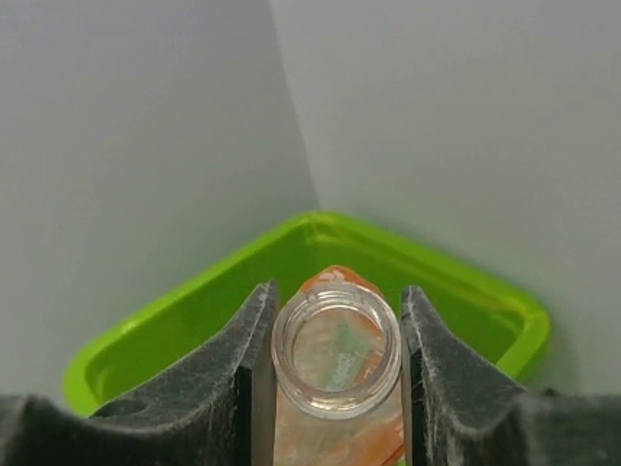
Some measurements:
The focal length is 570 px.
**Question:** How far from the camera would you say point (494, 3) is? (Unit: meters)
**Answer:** 0.351

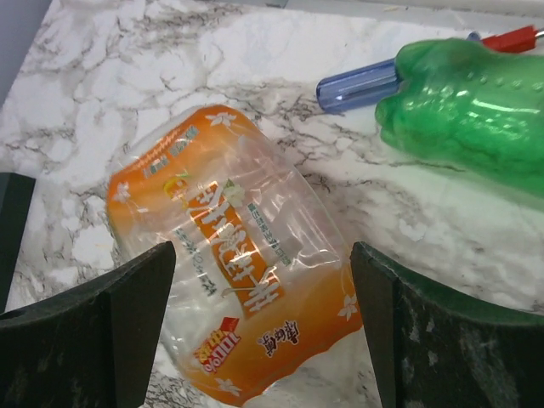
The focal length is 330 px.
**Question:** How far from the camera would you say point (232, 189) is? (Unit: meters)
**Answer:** 0.169

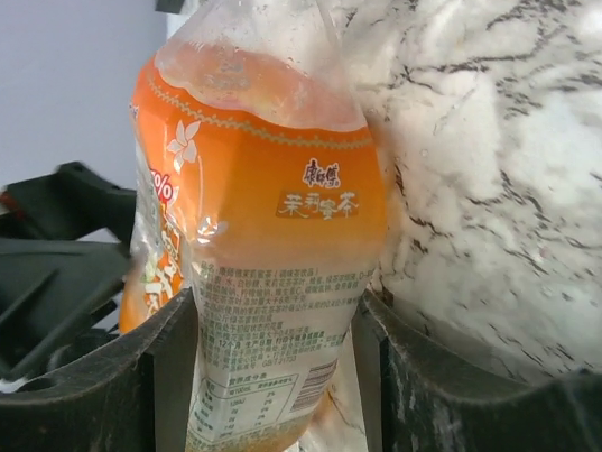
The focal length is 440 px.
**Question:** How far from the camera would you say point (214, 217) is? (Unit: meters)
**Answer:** 0.106

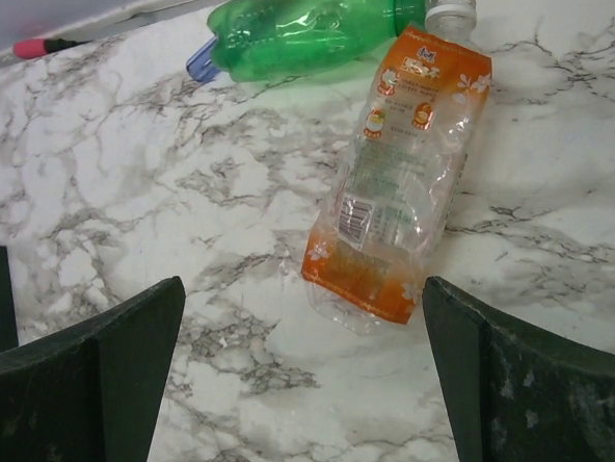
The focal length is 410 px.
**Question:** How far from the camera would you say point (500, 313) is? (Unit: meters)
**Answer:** 0.103

